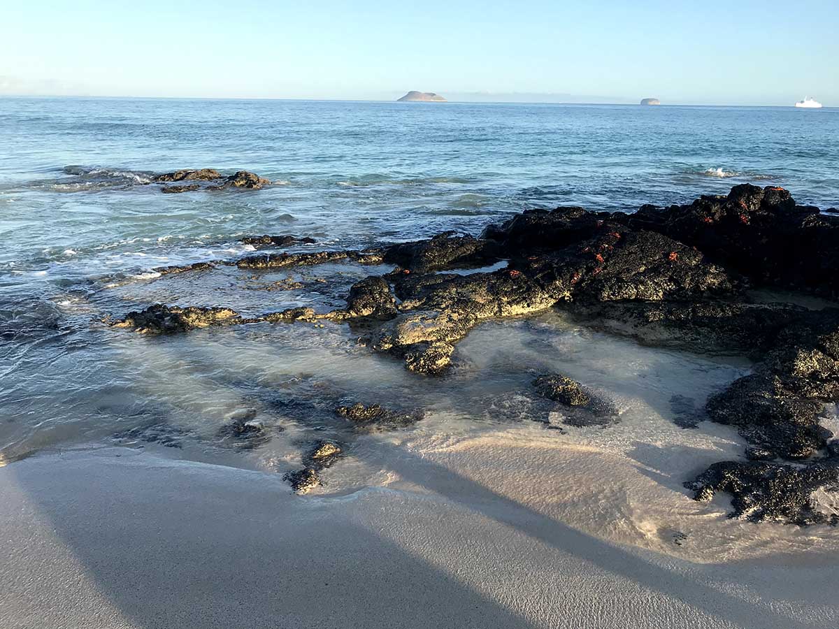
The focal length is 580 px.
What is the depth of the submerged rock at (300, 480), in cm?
499.2
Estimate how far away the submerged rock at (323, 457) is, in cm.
535.2
